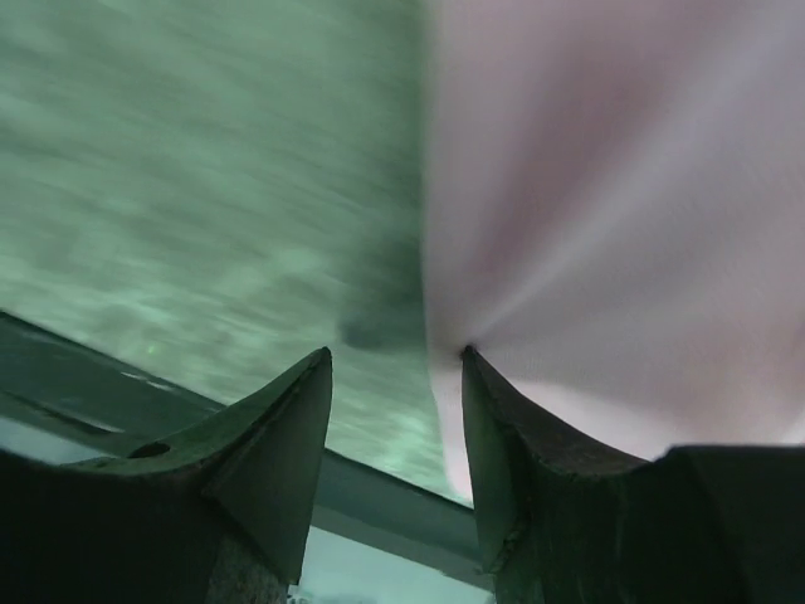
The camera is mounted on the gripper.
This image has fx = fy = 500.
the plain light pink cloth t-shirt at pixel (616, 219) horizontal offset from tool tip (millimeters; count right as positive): +48
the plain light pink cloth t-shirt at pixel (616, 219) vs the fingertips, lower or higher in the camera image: higher
